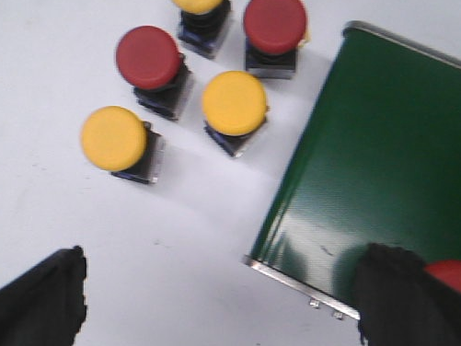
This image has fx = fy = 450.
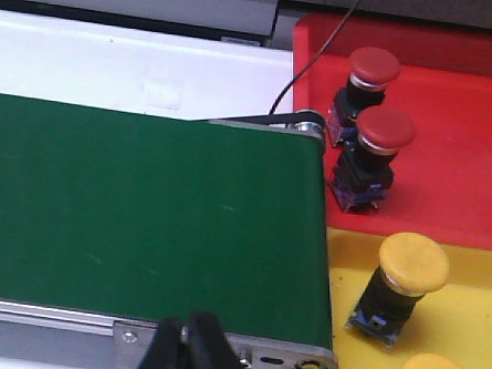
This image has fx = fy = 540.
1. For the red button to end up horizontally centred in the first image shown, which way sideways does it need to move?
right
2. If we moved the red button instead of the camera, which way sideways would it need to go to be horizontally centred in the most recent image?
left
